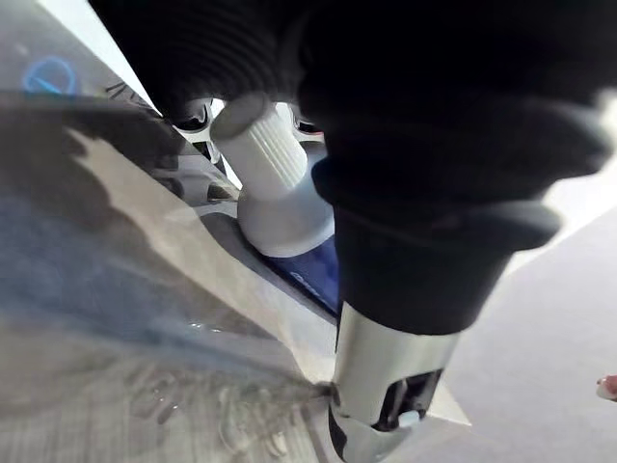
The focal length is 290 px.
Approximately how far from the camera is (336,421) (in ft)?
0.314

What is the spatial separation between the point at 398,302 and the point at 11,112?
11.4 cm

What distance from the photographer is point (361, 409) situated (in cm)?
9.1

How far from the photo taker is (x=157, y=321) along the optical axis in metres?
0.071

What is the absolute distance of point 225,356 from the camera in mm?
87

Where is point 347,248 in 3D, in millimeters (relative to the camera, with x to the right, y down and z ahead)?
(7, 2, 66)

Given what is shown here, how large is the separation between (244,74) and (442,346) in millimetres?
87

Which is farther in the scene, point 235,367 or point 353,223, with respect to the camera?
point 235,367

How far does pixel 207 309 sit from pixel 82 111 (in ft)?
0.258

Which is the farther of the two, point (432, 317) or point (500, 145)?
point (432, 317)

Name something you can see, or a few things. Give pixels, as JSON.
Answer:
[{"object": "ribbed white cap", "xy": [266, 159]}]

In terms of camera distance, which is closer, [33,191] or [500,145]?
[500,145]

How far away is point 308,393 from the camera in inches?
4.14

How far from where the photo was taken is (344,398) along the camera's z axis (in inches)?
3.66

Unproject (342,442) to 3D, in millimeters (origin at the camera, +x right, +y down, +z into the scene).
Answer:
(9, 70, 101)

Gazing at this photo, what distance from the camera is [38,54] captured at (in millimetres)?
110

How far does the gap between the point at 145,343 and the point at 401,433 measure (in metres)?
0.082

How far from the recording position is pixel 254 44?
0.065m
